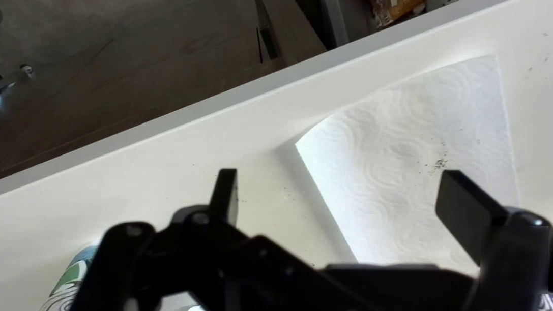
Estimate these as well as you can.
Comparing the cup at (57,302) with the rubbish bin at (332,3), the nearer to the camera is the cup.
The paper at (396,166) appears at a camera distance of thirty-six centimetres.
The camera is separated from the spot at (394,259) by forty-three centimetres.
Depth-wise, of the spot at (405,128) and the spot at (222,180), the nearer is the spot at (222,180).
The estimated depth of the spot at (552,15) from the camera is twenty-nine centimetres.
